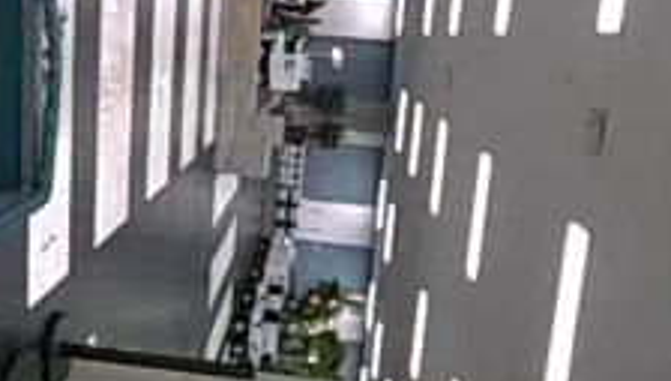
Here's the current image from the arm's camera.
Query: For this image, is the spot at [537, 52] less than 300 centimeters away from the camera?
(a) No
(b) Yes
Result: a
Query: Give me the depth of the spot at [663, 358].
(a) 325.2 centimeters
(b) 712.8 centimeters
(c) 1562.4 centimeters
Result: a
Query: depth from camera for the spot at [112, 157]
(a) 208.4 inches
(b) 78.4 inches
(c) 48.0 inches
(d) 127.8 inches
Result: d
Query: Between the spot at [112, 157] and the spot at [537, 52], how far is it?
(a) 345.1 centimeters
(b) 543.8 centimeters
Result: a
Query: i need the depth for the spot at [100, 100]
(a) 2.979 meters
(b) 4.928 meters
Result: a
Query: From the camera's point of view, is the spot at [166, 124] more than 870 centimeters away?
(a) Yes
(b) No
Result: b
